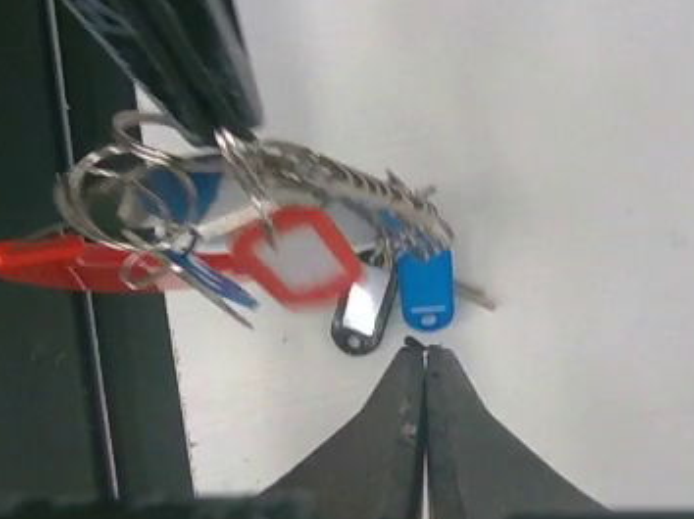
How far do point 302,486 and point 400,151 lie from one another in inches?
10.79

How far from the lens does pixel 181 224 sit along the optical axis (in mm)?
160

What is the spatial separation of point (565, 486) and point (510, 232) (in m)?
0.261

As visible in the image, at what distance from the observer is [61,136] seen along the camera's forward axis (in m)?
0.358

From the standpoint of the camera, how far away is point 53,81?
0.363 m

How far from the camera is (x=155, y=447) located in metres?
0.329

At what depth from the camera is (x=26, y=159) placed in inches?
13.91

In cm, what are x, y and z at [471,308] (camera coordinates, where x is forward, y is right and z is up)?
(33.0, 5.5, -2.1)

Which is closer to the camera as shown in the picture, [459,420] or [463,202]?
[459,420]

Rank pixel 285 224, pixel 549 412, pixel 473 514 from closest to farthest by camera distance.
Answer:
pixel 473 514
pixel 285 224
pixel 549 412

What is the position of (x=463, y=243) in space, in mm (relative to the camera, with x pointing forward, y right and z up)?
(336, 52, 7)

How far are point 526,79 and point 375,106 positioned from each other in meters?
0.071

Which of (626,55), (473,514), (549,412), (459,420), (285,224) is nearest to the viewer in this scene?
(473,514)

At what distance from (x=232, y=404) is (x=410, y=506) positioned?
0.853 ft

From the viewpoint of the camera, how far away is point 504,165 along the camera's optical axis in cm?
34.1

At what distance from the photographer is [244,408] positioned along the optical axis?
329 mm

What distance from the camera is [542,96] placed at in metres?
0.347

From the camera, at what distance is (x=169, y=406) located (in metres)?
0.332

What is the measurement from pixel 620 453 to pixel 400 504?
0.881 feet

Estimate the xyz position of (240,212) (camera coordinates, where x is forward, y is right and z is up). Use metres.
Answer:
(0.159, -0.021, 0.009)

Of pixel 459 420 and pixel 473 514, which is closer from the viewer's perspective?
pixel 473 514

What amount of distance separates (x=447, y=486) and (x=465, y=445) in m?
0.013
